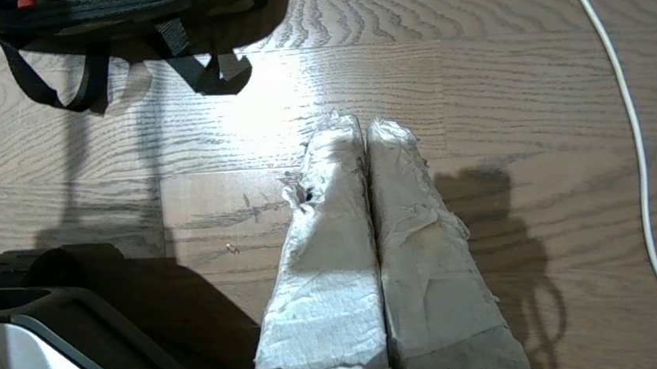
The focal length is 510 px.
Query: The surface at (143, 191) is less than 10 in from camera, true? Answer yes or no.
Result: no
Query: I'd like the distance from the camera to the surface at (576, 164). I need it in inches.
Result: about 22.3 in
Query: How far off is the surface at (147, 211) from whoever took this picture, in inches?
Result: about 22.6 in
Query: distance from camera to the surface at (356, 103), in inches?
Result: about 22.1 in
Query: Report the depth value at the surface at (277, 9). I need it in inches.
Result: about 21.9 in
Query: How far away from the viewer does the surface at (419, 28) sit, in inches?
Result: about 21.9 in
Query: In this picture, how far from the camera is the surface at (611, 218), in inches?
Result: about 22.6 in
